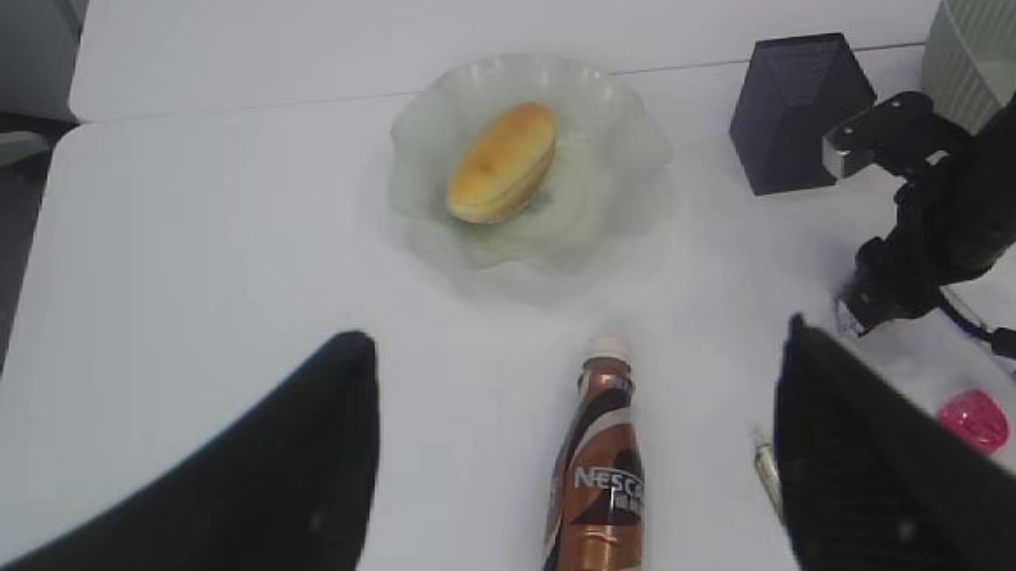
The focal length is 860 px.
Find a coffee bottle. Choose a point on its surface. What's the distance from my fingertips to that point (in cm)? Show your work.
Where the fingertips would meet: pixel (577, 391), depth ~ 12.0 cm
Coffee bottle: pixel (592, 529), depth ~ 49.1 cm
Forward = object depth - fingertip depth = 49.1 - 12.0 = 37.1 cm
Right of the fingertips ~ 1.6 cm
Down from the fingertips ~ 17.5 cm
Straight-line distance = sqrt(forward**2 + right**2 + down**2) = sqrt(37.1**2 + 1.6**2 + 17.5**2) = 41.1 cm
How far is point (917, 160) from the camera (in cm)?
50.4
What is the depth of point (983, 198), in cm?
47.2
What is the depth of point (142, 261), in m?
0.65
